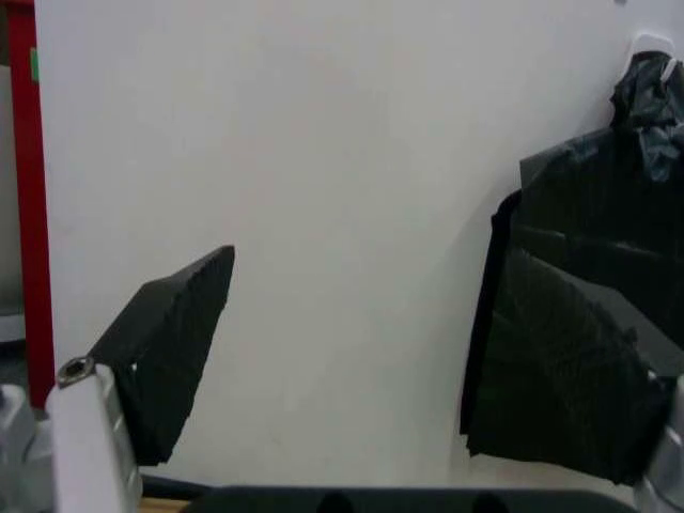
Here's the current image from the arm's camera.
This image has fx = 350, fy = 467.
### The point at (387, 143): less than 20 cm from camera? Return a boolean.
False

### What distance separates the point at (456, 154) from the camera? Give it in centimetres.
Approximately 45.9 cm.

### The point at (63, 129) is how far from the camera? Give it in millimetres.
Approximately 463 mm.

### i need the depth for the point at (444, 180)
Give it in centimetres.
Approximately 46.6 cm.

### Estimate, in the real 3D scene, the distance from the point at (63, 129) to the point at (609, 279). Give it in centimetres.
Approximately 73.9 cm.

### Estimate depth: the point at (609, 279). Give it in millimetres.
Approximately 446 mm.

